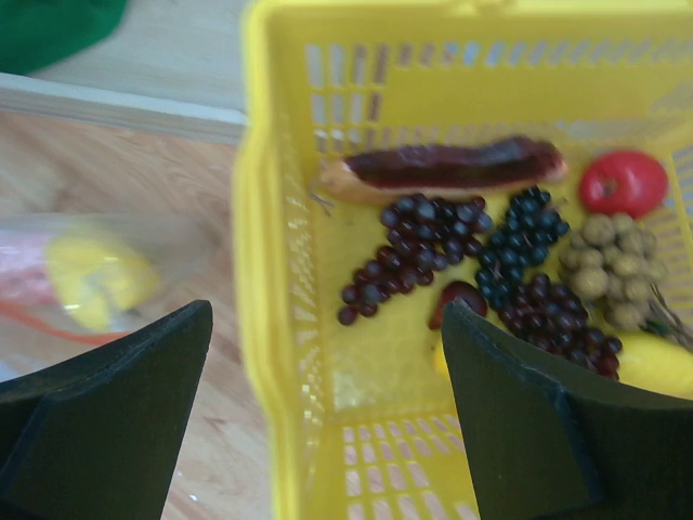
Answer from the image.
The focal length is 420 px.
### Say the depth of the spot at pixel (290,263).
about 10.0 in

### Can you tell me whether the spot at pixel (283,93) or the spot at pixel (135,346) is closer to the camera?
the spot at pixel (135,346)

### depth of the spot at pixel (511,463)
about 3.5 in

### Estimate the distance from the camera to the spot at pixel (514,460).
about 3.5 in

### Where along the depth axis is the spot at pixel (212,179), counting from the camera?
about 18.1 in

